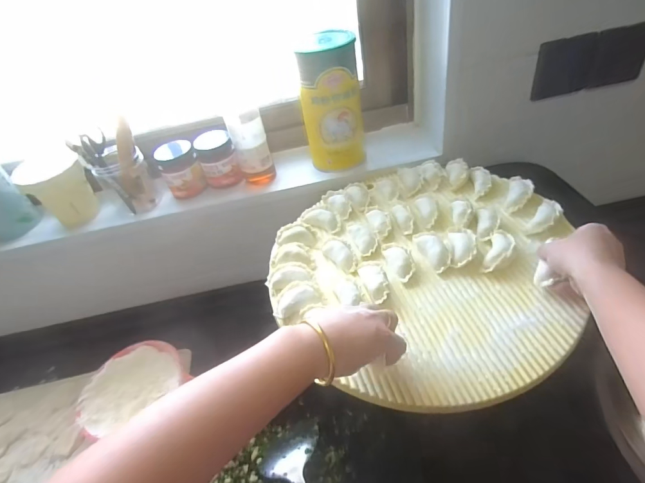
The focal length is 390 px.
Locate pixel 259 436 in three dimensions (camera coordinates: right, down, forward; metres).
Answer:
(-0.090, 0.278, 0.559)

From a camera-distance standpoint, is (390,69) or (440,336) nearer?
(440,336)

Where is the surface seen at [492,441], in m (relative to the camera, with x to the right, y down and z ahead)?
(0.243, 0.286, 0.558)

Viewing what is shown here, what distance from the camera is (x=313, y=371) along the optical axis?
0.322 metres

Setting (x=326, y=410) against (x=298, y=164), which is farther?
(x=298, y=164)

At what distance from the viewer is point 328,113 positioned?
0.613m

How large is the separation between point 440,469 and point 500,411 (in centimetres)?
12.0

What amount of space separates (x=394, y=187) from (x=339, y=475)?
1.378 ft

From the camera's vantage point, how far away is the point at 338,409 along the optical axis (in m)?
0.554

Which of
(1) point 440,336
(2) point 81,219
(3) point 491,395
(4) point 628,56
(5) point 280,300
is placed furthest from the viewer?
(2) point 81,219

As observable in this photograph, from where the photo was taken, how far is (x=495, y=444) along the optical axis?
556 mm

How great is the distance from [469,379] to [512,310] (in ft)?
0.333

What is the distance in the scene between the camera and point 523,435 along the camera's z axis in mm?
547

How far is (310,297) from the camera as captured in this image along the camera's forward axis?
48.9 cm

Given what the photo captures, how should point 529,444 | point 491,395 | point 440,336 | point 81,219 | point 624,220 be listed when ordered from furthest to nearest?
point 624,220 > point 81,219 > point 529,444 > point 440,336 > point 491,395

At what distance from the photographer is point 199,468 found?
26.4 cm

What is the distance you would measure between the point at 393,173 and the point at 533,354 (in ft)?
1.196

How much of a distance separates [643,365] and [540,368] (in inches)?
4.89

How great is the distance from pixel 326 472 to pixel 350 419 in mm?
74

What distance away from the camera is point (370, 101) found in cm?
74.7

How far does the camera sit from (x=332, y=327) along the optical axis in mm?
344

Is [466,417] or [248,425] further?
[466,417]

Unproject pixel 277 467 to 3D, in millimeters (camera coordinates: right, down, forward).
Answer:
(-57, 289, 500)
